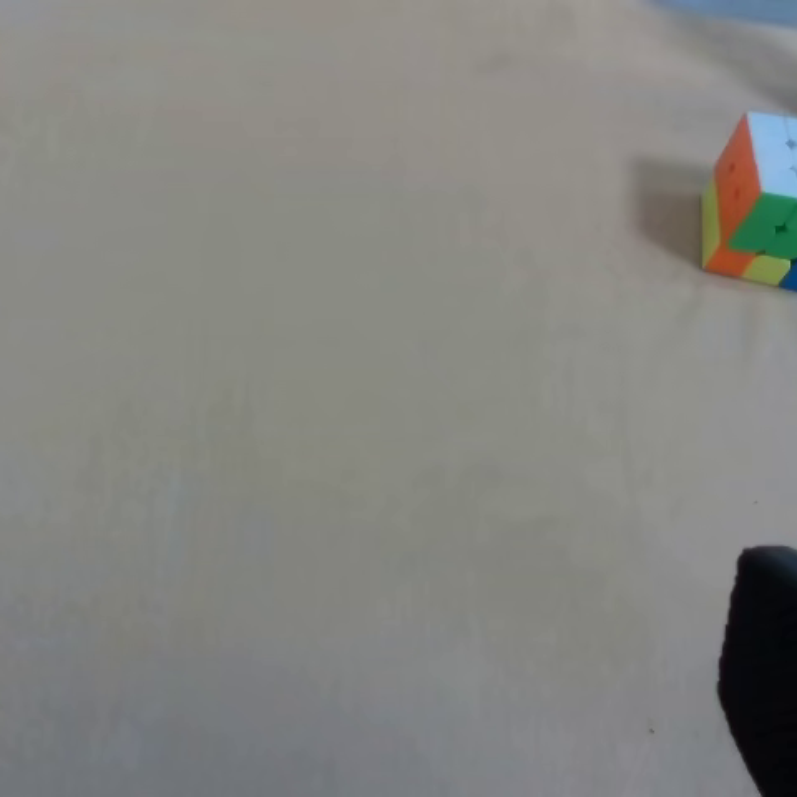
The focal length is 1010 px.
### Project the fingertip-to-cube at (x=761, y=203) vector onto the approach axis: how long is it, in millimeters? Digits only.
342

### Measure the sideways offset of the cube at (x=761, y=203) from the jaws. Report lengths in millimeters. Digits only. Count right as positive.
211

